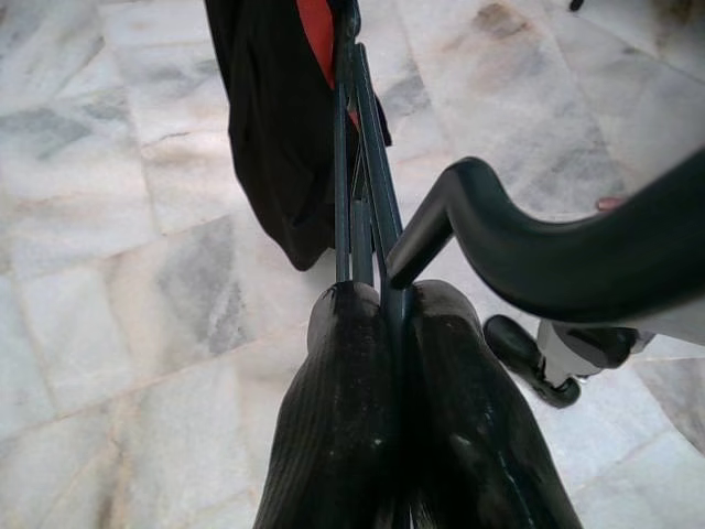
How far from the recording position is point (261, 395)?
749 millimetres

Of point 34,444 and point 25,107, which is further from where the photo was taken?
point 25,107

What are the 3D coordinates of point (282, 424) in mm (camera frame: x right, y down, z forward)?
(-11, 23, 63)

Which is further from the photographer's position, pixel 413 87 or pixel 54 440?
pixel 413 87

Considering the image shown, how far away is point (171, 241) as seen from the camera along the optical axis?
82.2 cm

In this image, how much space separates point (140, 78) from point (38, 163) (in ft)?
0.86

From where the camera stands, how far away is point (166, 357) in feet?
2.51

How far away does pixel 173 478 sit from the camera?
713 mm

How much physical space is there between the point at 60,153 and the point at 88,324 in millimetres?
354

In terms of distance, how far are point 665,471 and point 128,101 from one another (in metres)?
1.18

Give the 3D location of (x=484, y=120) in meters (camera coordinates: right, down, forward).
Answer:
(0.258, -0.294, 0.907)

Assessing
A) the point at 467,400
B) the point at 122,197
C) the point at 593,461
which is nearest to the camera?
the point at 467,400

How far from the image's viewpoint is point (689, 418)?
0.73 m

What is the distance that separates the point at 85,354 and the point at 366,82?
31.63 inches

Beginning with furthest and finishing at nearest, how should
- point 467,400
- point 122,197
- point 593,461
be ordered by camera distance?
point 122,197 → point 593,461 → point 467,400

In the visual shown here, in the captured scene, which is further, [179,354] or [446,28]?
[446,28]

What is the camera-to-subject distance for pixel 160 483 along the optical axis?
2.334 ft

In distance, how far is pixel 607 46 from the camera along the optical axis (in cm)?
96.6

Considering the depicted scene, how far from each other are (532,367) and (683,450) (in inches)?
11.06

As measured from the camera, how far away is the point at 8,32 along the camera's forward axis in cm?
93.9

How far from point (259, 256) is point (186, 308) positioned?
0.513 feet

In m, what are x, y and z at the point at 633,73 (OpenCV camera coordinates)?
(0.590, -0.409, 0.944)

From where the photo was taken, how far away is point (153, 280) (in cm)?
80.2
